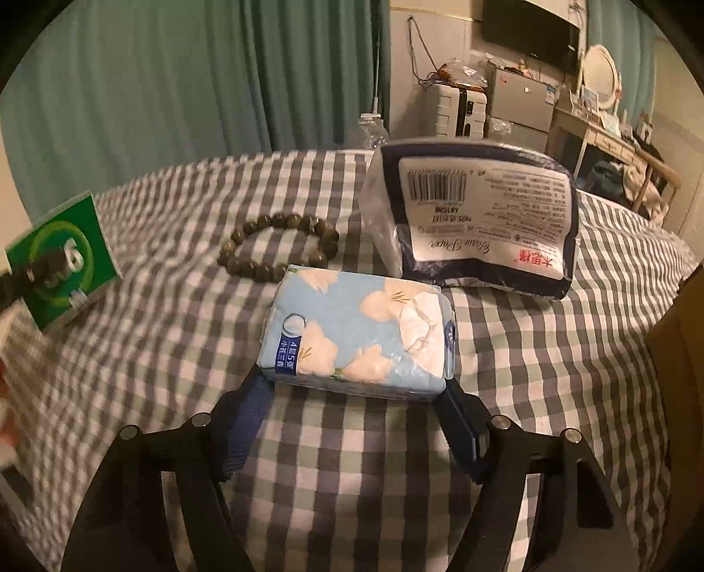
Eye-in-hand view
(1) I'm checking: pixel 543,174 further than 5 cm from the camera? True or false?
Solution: True
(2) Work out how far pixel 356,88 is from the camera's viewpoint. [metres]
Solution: 1.349
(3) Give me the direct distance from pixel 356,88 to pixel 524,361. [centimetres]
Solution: 181.9
